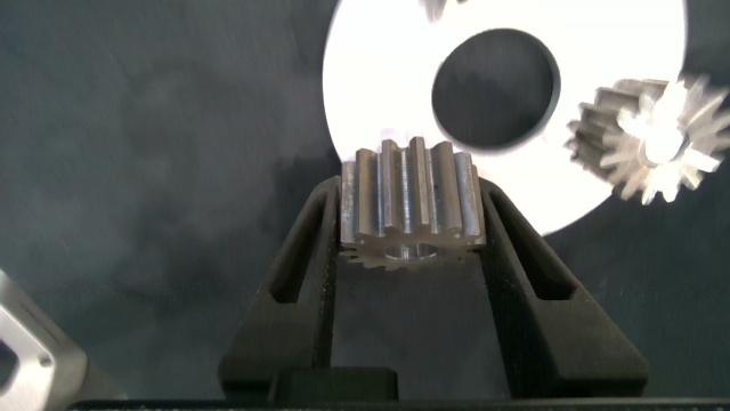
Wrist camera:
Q1. How far apart, point to point, are the silver gear at 412,217 and the white disc at 611,39, in inches? No need to be exact. Just the number.
A1. 4

Q2. From the camera's point of view, which is nearer: the silver gear at 412,217 or the white disc?
A2. silver gear

